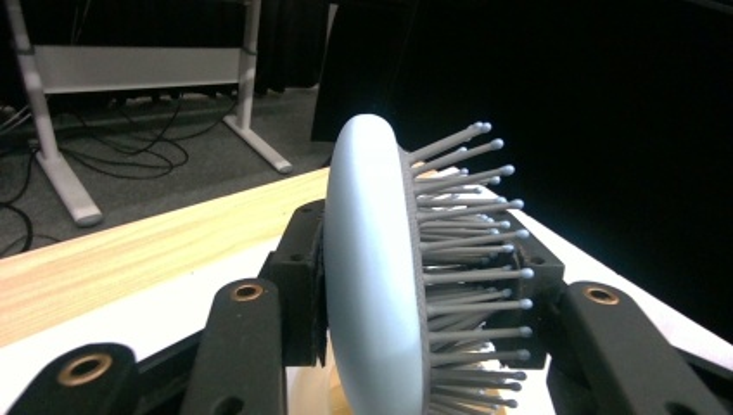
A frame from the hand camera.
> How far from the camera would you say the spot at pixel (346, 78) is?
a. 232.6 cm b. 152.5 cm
b
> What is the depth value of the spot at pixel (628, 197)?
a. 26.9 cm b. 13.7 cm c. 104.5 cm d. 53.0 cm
c
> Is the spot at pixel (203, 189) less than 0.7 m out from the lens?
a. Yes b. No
b
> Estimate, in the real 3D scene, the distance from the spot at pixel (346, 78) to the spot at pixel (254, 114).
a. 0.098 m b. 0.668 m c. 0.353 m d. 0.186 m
b
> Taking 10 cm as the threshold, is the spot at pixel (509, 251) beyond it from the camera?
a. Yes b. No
b
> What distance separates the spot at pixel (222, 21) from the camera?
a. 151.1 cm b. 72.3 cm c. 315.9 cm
a
